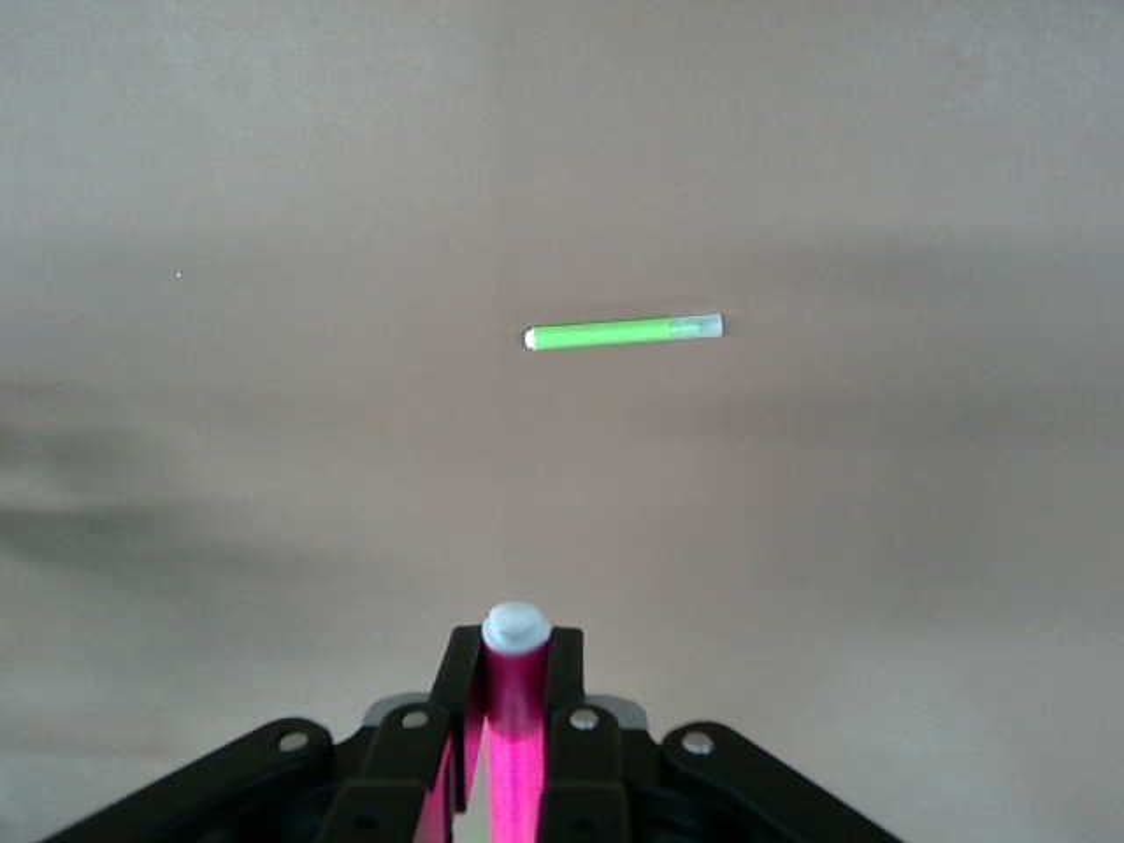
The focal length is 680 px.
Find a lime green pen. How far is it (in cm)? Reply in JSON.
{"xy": [545, 338], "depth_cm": 47.0}
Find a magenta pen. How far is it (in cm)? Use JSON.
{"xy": [517, 631], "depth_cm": 14.5}
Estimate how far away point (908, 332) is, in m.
0.459
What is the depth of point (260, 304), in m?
0.473
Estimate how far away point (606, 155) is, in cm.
42.5
